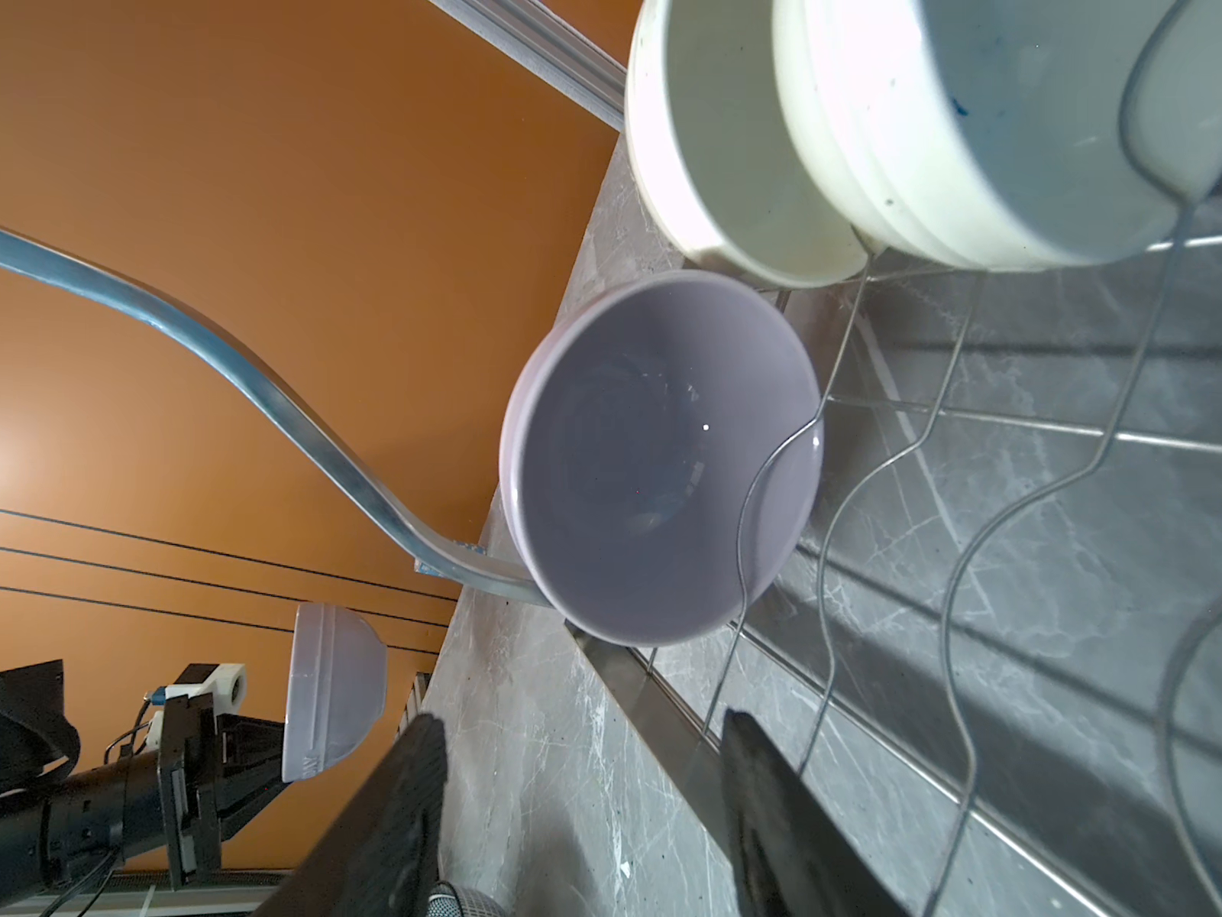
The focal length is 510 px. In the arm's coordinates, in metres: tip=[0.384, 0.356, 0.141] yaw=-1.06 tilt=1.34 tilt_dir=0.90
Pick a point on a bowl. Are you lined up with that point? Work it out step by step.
Bowl: pixel (668, 383)
Spot straight below the gripper: (963, 792)
Offset right in the picture ≈ -0.014 m
Offset up in the picture ≈ 0.122 m
Picture right, in the arm's axes = (cos(yaw), sin(yaw)) = (cos(-1.06), sin(-1.06)) = (0.489, -0.872)
Picture up, in the arm's axes = (-sin(yaw), cos(yaw)) = (0.872, 0.489)
Move = offset right · picture right + offset up · picture up = -0.014 · (0.489, -0.872) + 0.122 · (0.872, 0.489) = (0.100, 0.072) m
Goal = tip + move = (0.384, 0.356) + (0.100, 0.072) = (0.484, 0.428) m
Length of the move = √(0.100² + 0.072²) = 0.123 m
Lined up (within 0.02 m)? 0.123 ≥ 0.02, so no
